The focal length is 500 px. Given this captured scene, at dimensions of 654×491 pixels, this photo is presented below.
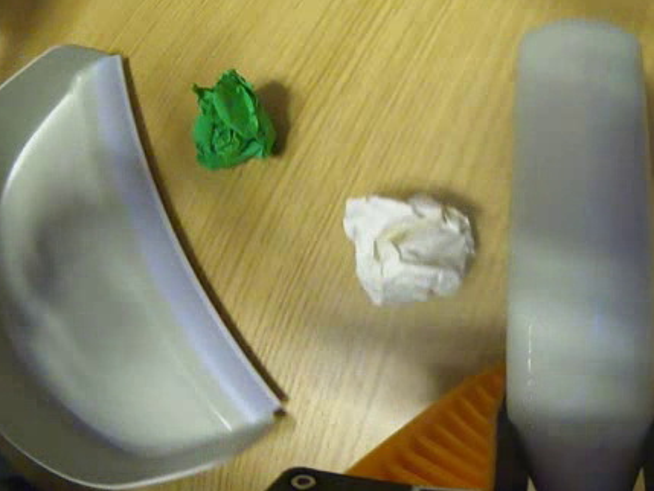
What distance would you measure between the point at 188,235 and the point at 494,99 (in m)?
0.132

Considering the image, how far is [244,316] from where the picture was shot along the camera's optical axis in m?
0.182

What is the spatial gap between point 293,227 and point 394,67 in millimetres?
73

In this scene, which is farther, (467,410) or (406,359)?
(406,359)

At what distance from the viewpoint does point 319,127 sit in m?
0.172

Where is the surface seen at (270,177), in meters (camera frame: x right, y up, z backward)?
(-0.021, 0.026, -0.178)

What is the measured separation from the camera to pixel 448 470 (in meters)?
0.093

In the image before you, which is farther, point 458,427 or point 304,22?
point 304,22

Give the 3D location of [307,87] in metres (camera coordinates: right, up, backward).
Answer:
(-0.010, 0.064, -0.176)

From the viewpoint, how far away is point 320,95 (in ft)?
0.568

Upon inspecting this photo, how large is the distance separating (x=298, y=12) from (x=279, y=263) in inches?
4.36

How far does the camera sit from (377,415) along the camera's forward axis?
0.161 metres

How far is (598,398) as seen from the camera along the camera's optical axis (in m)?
0.092

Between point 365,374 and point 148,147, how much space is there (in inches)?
5.42

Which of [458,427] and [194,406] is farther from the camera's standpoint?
[194,406]

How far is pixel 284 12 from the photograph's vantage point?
0.608ft

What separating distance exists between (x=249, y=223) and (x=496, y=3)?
0.129m

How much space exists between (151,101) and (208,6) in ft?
0.178

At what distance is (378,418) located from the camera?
16.1 centimetres

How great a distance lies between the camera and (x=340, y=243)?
0.165 meters

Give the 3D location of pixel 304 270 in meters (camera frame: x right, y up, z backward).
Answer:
(-0.008, -0.010, -0.170)
